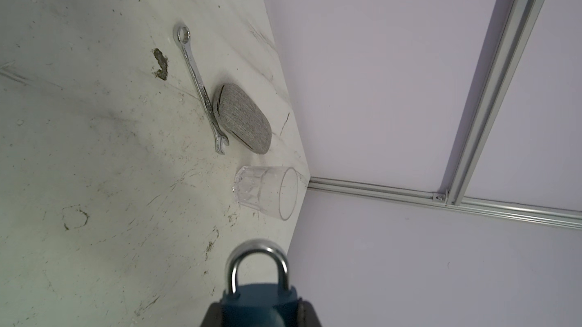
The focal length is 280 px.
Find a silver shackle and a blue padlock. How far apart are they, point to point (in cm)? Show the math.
Silver shackle: pixel (237, 256), depth ≈ 9.5 cm
Blue padlock: pixel (259, 307), depth ≈ 8.5 cm
Difference in the image plane ≈ 1.4 cm
Depth difference = 9.5 − 8.5 = 1.0 cm
Total distance = √(difference in the image plane² + depth difference²) = √(1.4² + 1.0²) = 1.7 cm
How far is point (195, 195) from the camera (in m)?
0.381
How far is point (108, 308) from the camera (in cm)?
27.8
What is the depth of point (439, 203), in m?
0.742
